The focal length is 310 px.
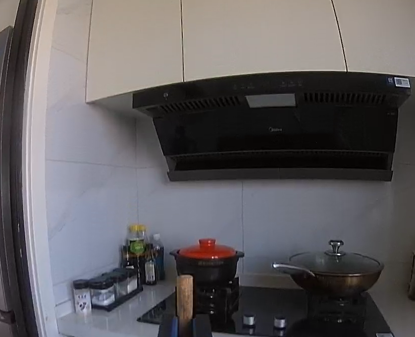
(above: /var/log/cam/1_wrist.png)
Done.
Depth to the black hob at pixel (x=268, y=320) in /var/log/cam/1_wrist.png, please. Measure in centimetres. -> approximately 81.6 cm
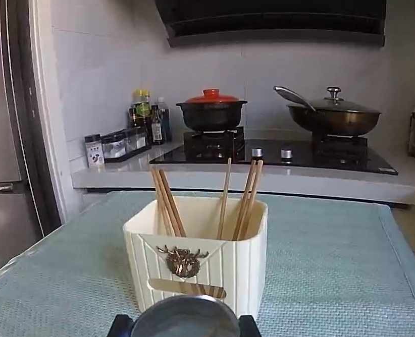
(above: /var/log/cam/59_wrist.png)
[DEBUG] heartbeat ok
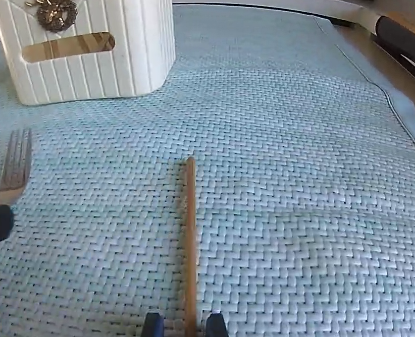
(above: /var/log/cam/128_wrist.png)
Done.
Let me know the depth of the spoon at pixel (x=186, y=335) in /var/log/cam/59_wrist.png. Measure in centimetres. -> approximately 9.9 cm
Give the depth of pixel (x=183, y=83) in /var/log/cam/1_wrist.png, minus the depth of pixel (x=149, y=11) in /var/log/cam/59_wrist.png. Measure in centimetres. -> -37.2 cm
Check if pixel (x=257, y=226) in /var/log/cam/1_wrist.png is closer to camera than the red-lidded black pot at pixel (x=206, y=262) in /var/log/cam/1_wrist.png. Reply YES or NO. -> NO
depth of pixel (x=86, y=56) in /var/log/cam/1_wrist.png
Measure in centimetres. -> approximately 108.0 cm
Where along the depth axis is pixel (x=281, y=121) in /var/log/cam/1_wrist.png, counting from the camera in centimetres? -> approximately 105.5 cm
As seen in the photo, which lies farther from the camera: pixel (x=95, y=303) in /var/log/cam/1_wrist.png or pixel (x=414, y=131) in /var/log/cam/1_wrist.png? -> pixel (x=414, y=131) in /var/log/cam/1_wrist.png
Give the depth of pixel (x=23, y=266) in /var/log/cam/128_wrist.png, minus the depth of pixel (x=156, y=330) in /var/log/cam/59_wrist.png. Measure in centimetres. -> 4.2 cm
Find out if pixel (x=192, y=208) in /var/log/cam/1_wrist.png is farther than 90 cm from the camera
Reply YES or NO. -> YES
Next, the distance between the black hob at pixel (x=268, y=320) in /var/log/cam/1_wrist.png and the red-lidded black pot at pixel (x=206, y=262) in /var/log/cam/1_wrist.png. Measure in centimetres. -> approximately 26.4 cm
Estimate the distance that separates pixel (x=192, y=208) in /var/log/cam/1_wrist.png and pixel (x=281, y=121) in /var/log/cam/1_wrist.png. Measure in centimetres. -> approximately 53.3 cm
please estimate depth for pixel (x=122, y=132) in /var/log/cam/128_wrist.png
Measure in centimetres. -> approximately 22.7 cm
